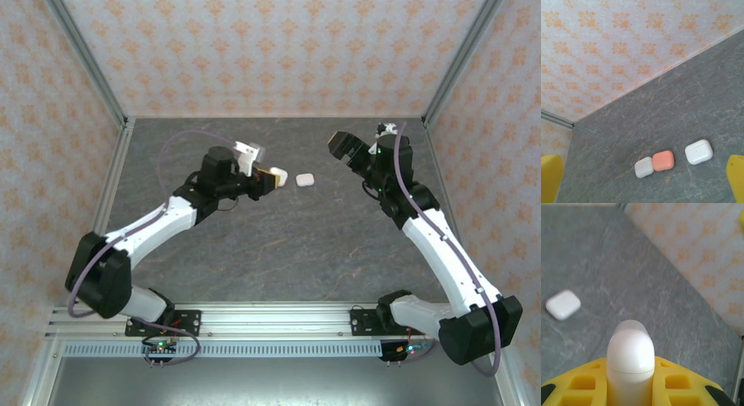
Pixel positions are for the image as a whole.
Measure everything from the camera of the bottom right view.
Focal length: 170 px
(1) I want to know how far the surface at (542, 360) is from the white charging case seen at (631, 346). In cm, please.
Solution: Around 24.0 centimeters, point to point.
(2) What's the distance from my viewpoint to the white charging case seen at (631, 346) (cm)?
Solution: 6.7 centimeters, roughly.
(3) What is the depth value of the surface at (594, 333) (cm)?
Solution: Approximately 31.5 centimeters.
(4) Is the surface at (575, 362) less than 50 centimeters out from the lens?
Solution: yes
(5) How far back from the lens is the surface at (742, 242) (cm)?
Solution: Somewhere near 55.7 centimeters.
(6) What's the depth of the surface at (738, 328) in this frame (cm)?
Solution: Estimated at 67.2 centimeters.
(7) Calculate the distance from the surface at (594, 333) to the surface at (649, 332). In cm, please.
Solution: Looks like 13.7 centimeters.
